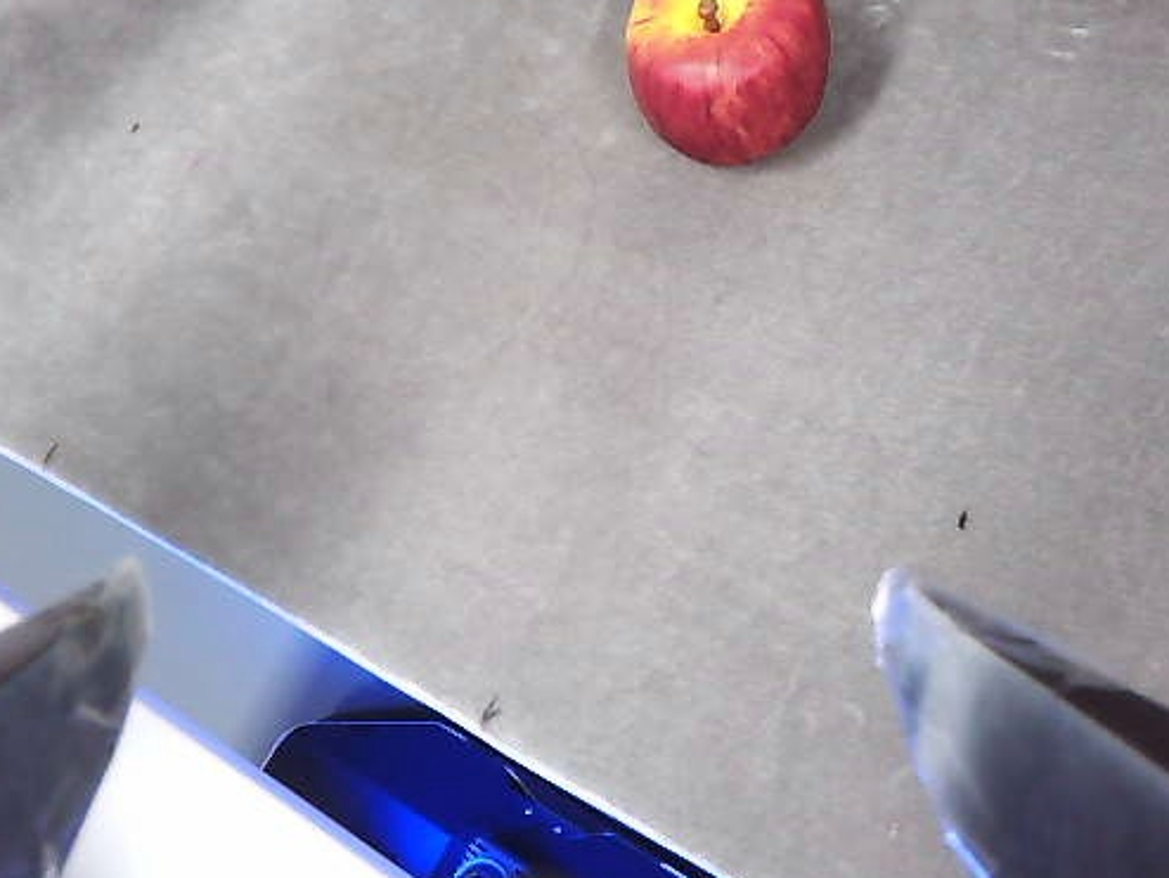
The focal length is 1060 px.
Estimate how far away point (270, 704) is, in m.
1.21
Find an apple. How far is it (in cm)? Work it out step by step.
Position in the image: (727, 48)
Endpoints: (625, 49), (831, 49)
Apparent size = 831 - 625 = 206 px
Actual size ≈ 6.8 cm
Depth = focal length * actual size / apparent size = 1060 * 6.8 / 206 = 35.0 cm
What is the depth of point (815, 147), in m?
0.40
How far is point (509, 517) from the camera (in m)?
0.38
